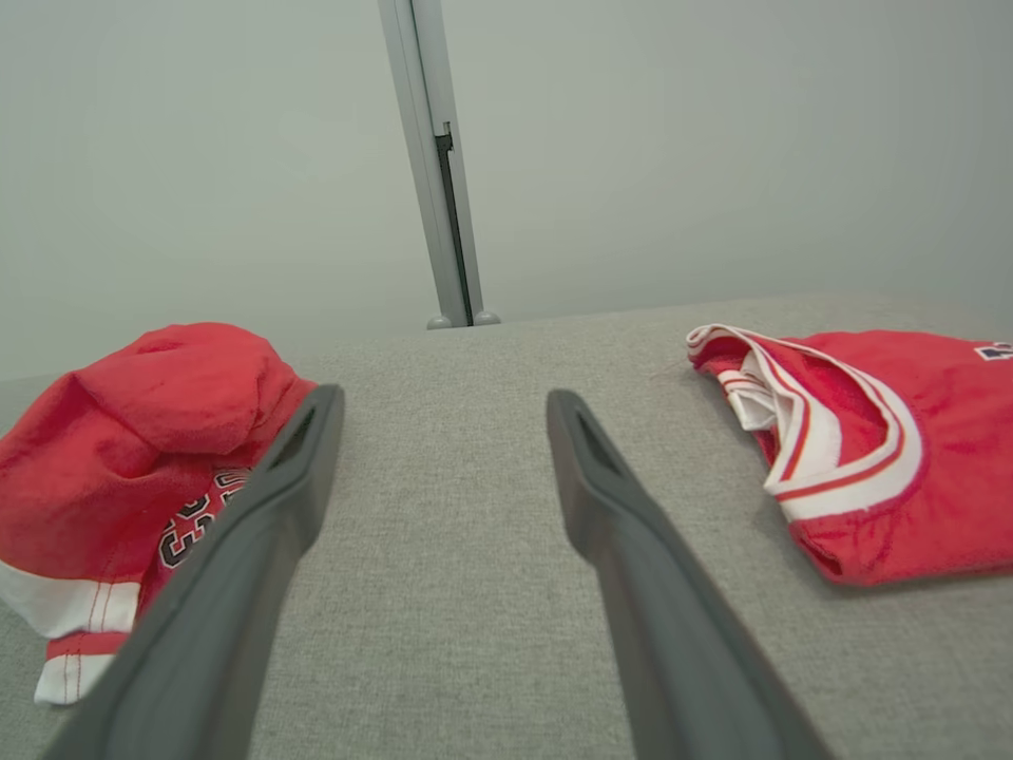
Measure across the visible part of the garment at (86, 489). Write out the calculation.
Real size: about 16.3 cm
Edge pixels: (4, 600), (210, 323)
Apparent size = sqrt((210 - 4)^2 + (600 - 323)^2) = 345 px
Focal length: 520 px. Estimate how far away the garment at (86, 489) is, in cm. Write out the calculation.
Distance = focal length * real size / apparent size = 520 * 16.3 / 345 = 24.6 cm
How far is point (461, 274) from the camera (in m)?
0.737
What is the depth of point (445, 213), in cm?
68.4
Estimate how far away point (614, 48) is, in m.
0.557
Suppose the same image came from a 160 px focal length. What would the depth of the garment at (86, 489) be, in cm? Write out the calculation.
Distance = focal length * real size / apparent size = 160 * 16.3 / 345 = 7.6 cm
